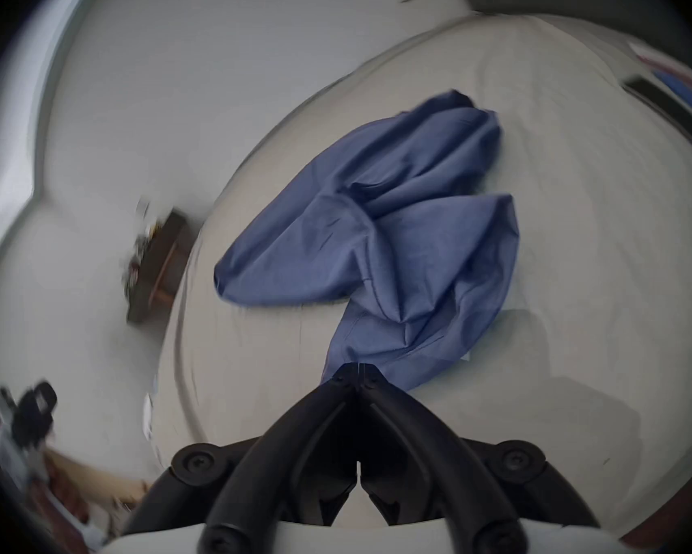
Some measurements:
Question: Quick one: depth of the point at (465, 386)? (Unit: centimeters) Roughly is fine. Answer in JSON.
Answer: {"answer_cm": 12}

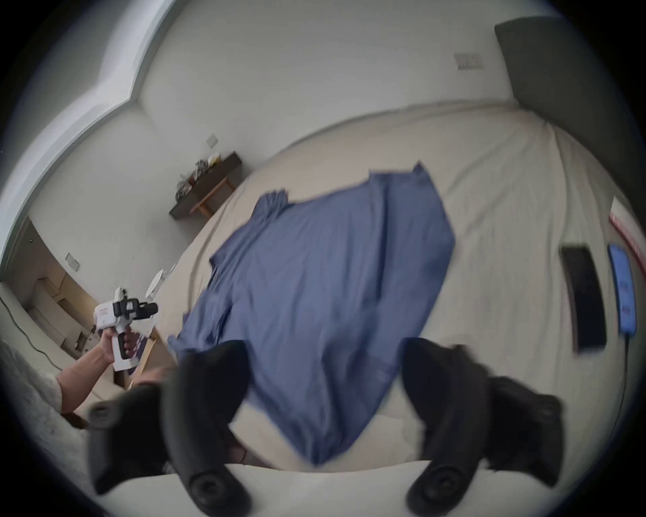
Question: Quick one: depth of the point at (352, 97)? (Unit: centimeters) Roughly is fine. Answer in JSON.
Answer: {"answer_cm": 93}

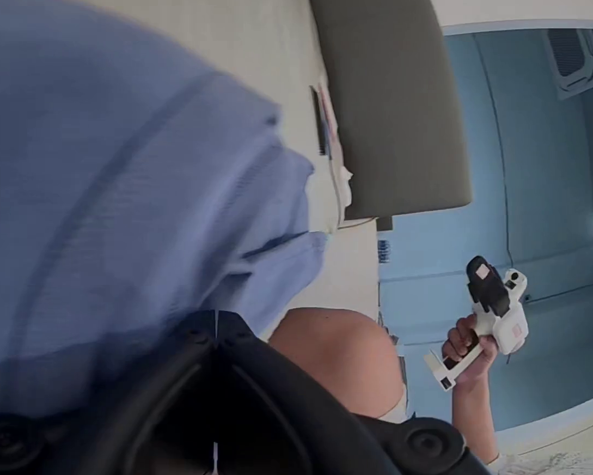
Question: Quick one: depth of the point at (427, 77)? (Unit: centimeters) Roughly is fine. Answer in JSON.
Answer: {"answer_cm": 97}

